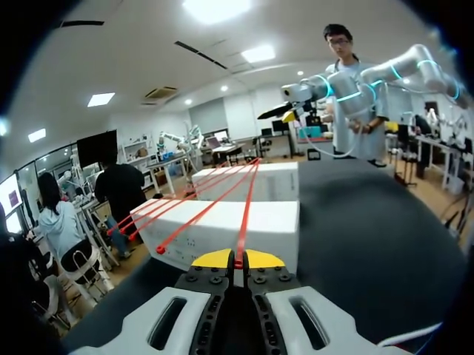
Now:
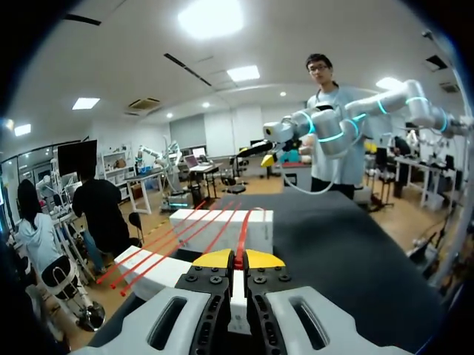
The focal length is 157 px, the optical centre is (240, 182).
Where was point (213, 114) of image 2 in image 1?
[232, 97]
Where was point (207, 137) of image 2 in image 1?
[228, 120]
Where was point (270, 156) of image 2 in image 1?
[290, 112]
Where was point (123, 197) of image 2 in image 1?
[147, 185]
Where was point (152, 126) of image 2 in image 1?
[171, 114]
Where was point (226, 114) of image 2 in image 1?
[245, 96]
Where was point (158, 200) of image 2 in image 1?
[183, 184]
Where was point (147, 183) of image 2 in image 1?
[170, 169]
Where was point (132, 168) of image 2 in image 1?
[155, 156]
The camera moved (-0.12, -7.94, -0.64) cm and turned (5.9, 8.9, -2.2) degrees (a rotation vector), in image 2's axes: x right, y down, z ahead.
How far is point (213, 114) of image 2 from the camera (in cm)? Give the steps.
In image 1: (232, 97)
Lens distortion: too large to triangulate
Depth ≈ 503.0 cm
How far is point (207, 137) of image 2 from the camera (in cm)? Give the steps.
In image 1: (228, 120)
Lens distortion: small
Corrected for the turn = (228, 120) rotated by (-5.9, -8.9, 2.2) degrees = (206, 136)
Parallax in x = 206 - 207 = -1 px, too small to triangulate
Depth ≈ 527.2 cm
